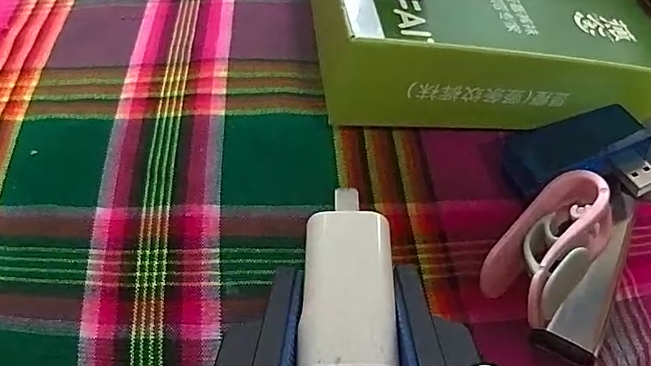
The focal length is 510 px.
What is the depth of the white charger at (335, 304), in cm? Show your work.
Real span ≈ 1.9 cm
Endpoints: (300, 304), (395, 304)
Span in the image = 395 − 300 = 95 px
Depth = focal length × real span / span in the image = 510 × 1.9 / 95 = 10.2 cm
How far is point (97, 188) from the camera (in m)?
0.148
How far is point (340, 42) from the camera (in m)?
0.145
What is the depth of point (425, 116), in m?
0.163
